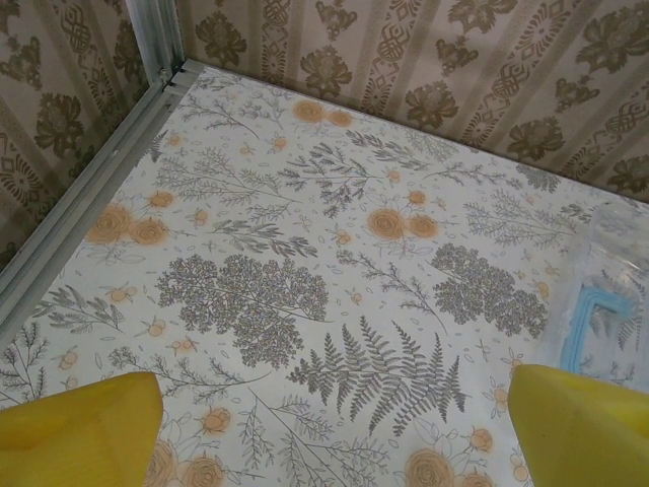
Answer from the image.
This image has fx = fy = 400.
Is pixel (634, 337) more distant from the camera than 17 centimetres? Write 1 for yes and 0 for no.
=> 1
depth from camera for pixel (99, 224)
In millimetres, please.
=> Estimated at 379 millimetres.
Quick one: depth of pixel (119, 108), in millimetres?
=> Close to 490 millimetres.
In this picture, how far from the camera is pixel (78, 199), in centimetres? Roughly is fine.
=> 40 centimetres or so.
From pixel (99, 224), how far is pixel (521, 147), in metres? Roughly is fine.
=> The distance is about 0.51 metres.
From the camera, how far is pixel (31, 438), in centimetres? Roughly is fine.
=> Roughly 7 centimetres from the viewpoint.
